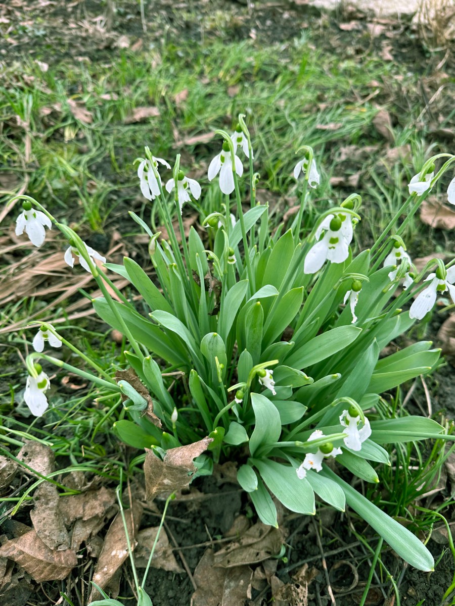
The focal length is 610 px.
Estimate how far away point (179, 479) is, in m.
0.44
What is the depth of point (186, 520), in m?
0.51
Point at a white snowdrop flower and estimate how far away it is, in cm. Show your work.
Location: (330, 243)
Edges: (309, 272), (348, 215)
Apparent span = √((348 − 309)² + (272 − 215)²) = 69 px
Physical span ≈ 4.1 cm
Depth = focal length × physical span ÷ apparent span = 610 × 4.1 ÷ 69 = 36.2 cm
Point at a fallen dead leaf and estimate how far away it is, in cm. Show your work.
Location: (172, 467)
Edges: (145, 487), (211, 439)
Apparent span = √((211 − 145)² + (487 − 439)²) = 82 px
Physical span ≈ 5.8 cm
Depth = focal length × physical span ÷ apparent span = 610 × 5.8 ÷ 82 = 43.1 cm
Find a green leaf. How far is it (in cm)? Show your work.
Location: (385, 527)
Edges: (322, 469), (433, 568)
Apparent span = √((433 − 322)² + (568 − 469)²) = 149 px
Physical span ≈ 10.4 cm
Depth = focal length × physical span ÷ apparent span = 610 × 10.4 ÷ 149 = 42.6 cm
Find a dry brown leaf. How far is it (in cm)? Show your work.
Location: (49, 517)
Edges: (40, 484), (57, 550)
Apparent span = √((57 − 40)² + (550 − 484)²) = 68 px
Physical span ≈ 5.4 cm
Depth = focal length × physical span ÷ apparent span = 610 × 5.4 ÷ 68 = 48.4 cm
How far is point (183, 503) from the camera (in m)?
0.51
